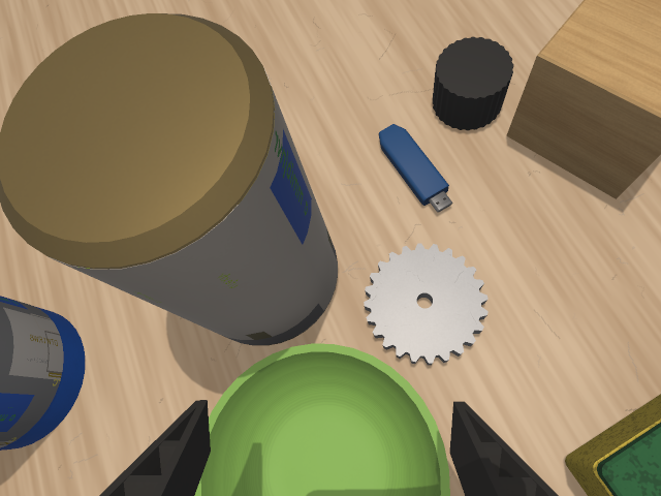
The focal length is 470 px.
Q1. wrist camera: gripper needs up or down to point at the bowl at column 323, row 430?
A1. Looks like down.

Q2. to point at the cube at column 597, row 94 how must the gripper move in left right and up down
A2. I'd say 95 mm right and 87 mm up.

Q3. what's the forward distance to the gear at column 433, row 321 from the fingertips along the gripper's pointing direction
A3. Close to 71 mm.

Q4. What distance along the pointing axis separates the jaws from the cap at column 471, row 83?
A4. About 111 mm.

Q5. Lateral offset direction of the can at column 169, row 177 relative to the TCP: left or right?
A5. Left, no doubt.

